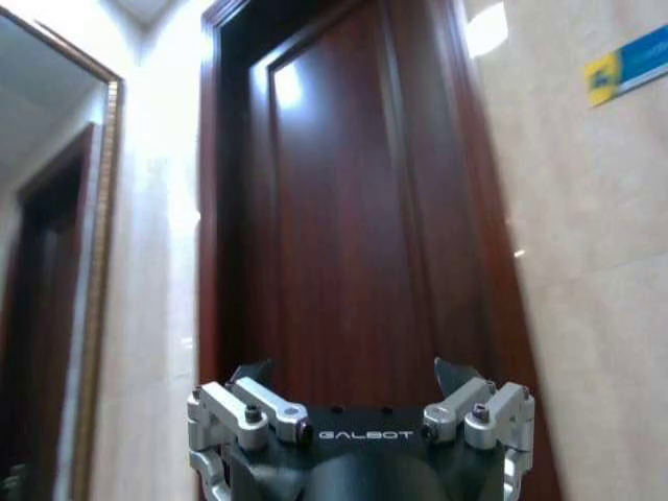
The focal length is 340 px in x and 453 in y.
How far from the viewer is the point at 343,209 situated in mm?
833

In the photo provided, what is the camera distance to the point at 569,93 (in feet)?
1.83

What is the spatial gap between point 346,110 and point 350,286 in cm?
35.3

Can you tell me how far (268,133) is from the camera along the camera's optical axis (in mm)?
1023

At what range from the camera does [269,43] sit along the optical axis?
3.614ft

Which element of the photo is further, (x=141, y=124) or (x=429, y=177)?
(x=141, y=124)

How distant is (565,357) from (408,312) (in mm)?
281

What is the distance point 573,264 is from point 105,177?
4.361ft

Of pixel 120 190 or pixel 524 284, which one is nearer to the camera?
pixel 524 284

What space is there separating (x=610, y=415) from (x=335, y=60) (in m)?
0.84

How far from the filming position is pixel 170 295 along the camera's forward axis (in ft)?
3.27

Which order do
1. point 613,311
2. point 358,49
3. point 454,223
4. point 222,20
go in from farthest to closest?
point 222,20, point 358,49, point 454,223, point 613,311

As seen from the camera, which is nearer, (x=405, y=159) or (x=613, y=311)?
(x=613, y=311)

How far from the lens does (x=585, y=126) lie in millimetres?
539

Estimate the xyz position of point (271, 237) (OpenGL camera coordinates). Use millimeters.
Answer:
(-187, 31, -933)

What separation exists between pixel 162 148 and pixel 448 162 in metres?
0.95

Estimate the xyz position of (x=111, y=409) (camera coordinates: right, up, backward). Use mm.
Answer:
(-705, -364, -1030)

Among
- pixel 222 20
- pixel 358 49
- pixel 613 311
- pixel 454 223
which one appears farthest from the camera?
pixel 222 20

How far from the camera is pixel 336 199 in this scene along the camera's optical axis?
85.0cm

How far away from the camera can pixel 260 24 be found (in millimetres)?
1101

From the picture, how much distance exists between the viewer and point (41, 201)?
1563mm

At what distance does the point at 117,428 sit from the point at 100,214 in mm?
517

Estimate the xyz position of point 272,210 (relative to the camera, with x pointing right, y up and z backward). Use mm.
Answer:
(-188, 89, -951)
